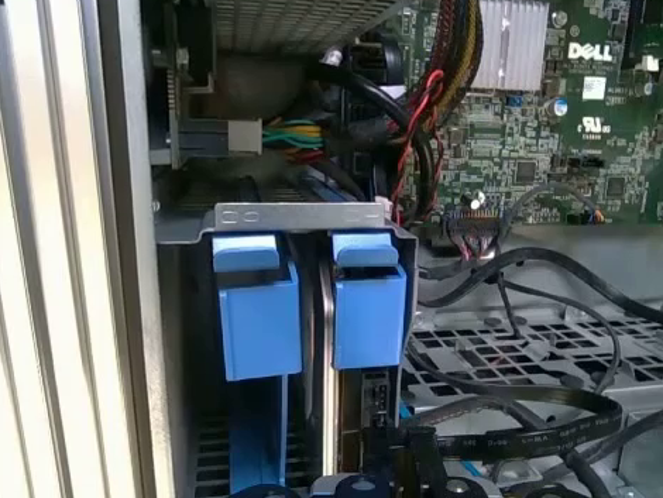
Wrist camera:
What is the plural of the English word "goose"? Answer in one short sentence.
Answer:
The plural of "goose" is "geese".
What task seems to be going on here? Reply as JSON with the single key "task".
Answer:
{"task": "working on the drive bay inside an open computer"}
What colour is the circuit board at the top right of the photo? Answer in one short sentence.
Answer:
The circuit board is green.
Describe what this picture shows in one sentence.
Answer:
It shows the inside of an open computer case, with two blue plastic caddies in a metal bay, a green circuit board and many cables.
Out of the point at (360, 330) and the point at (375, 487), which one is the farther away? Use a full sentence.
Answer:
From the camera's viewpoint, the farther of the point at (360, 330) and the point at (375, 487) is the point at (360, 330).
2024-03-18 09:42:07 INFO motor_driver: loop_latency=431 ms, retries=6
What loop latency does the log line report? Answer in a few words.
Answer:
431 ms
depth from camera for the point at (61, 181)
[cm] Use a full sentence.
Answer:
The image puts the point at (61, 181) at a depth of 27.4 centimeters.
